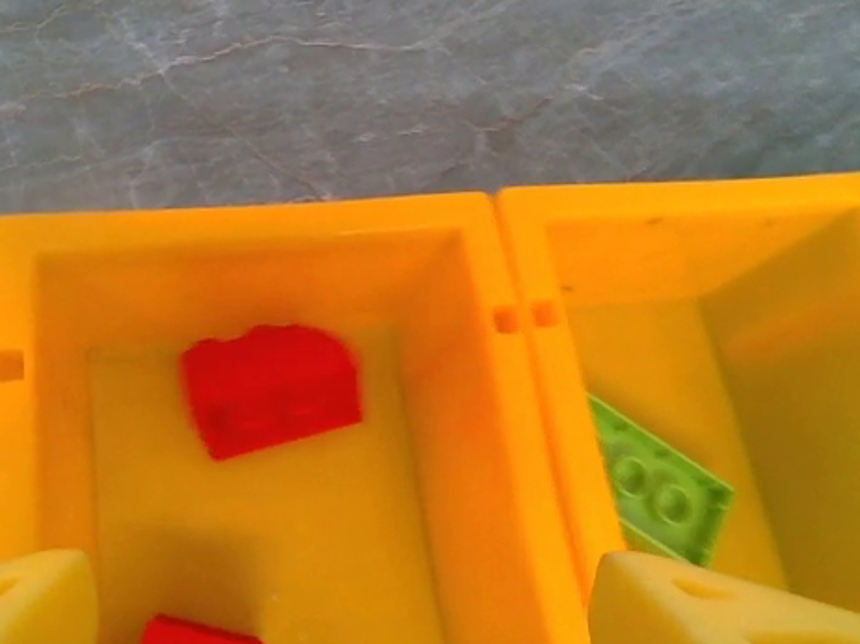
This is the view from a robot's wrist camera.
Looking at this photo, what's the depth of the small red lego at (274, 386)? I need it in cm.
It's 21.3 centimeters away.
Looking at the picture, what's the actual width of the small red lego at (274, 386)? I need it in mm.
Something like 35 millimeters.
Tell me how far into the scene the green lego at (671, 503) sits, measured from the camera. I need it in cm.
It's 23.3 centimeters away.
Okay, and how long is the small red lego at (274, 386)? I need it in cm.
I'd guess 5.0 centimeters.
